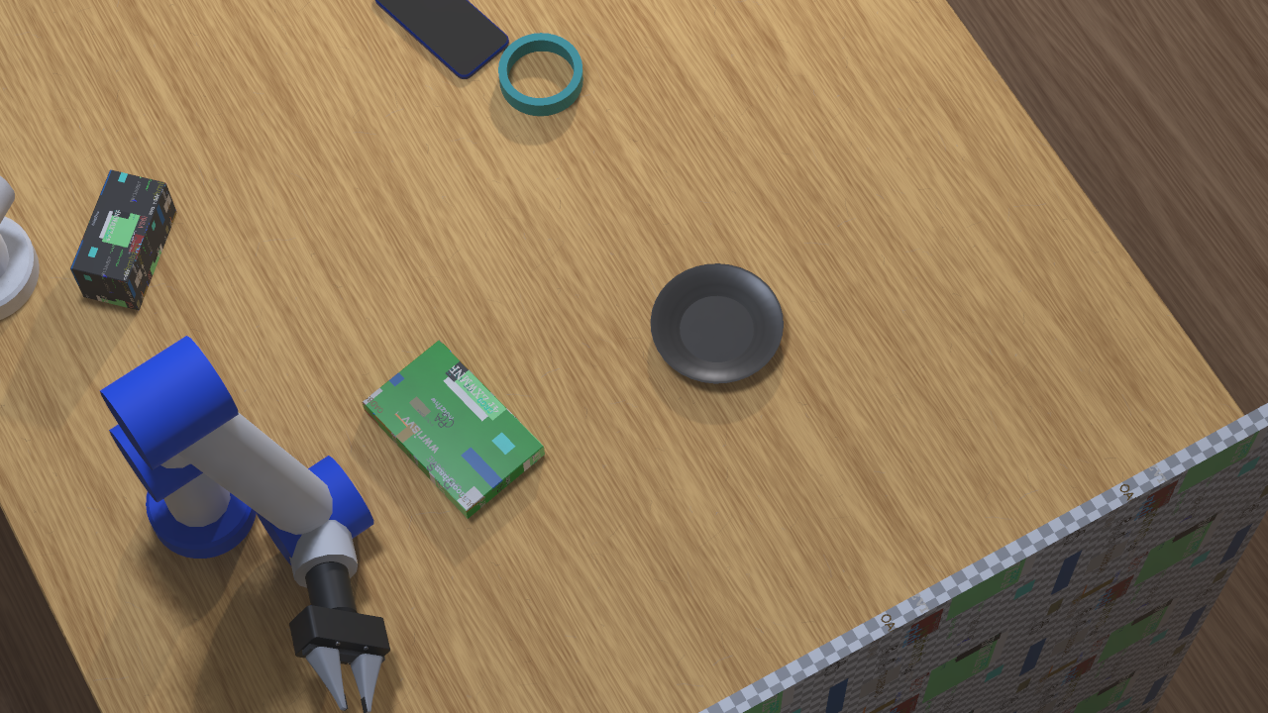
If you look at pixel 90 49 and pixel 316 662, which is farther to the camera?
pixel 90 49

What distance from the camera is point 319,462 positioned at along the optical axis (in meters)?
2.665

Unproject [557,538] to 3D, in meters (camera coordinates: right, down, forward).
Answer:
(-0.080, 0.190, 2.703)

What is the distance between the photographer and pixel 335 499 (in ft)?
8.628

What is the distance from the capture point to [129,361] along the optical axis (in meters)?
2.795

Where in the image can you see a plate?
(716, 323)

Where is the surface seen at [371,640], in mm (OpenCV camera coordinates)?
(-261, 283, 2581)

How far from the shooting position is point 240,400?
277.4 cm

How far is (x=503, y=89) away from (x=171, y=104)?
378 millimetres

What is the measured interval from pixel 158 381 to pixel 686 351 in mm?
681

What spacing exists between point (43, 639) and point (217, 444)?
133.7 cm

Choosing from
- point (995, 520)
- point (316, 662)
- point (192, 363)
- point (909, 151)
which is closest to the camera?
point (192, 363)

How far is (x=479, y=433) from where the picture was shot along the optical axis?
2.728 m

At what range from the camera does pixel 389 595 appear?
2679 mm

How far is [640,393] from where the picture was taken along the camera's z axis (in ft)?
9.090

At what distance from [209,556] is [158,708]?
167 millimetres

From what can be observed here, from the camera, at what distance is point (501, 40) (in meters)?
2.950

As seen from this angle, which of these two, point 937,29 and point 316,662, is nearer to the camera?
point 316,662
